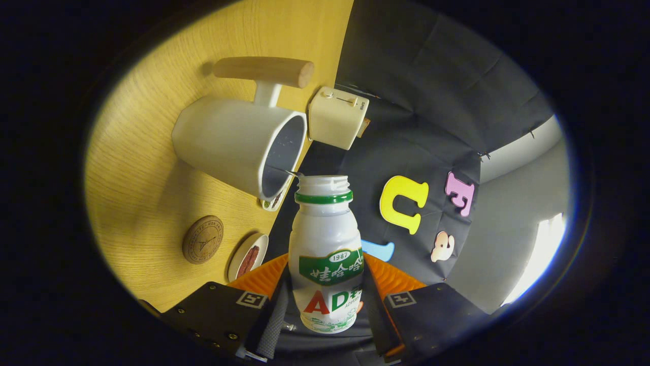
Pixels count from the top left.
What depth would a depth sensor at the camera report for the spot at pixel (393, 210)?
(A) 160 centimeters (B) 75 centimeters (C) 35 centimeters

(B)

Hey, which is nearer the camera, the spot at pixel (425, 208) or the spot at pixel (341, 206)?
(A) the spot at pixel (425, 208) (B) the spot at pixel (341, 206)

(B)

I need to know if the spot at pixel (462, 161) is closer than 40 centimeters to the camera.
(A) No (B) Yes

(A)

